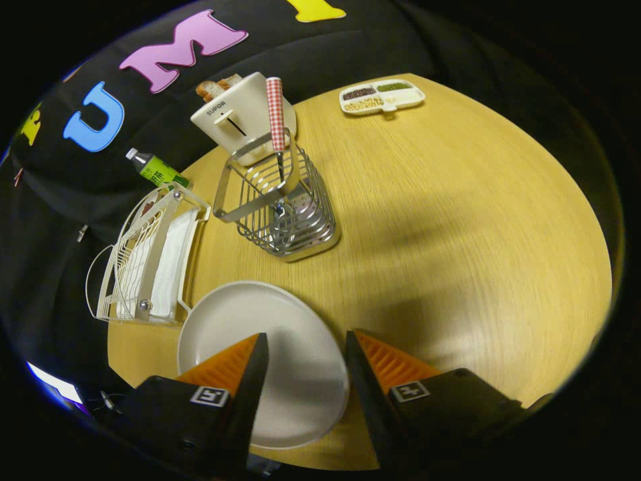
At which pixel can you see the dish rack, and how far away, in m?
[147,260], 0.219 m

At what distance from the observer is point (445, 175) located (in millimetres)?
185

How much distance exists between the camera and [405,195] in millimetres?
198

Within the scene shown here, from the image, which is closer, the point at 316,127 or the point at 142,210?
the point at 316,127

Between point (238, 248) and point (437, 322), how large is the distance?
24.5 cm

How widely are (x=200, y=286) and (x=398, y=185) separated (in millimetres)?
295

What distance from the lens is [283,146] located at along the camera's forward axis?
0.179 m

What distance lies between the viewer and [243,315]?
7.57 inches

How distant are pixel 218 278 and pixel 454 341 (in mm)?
276

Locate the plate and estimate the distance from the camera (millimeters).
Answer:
[297,365], 148 millimeters

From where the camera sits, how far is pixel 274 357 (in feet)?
0.525

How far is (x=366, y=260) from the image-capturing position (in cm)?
18.4

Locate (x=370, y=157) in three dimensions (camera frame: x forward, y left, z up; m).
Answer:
(0.246, -0.062, 0.116)

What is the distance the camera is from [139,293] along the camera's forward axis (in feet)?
0.627

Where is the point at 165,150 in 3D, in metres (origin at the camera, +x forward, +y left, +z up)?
(0.560, 0.531, 0.372)

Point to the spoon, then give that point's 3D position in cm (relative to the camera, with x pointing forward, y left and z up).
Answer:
[276, 117], at (16.3, 3.7, 12.7)

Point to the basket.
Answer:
(281, 207)

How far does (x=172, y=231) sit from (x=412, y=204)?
457mm

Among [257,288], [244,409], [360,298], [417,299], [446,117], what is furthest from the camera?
[446,117]

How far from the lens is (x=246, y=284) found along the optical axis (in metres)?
0.191

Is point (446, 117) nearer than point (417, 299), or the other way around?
point (417, 299)
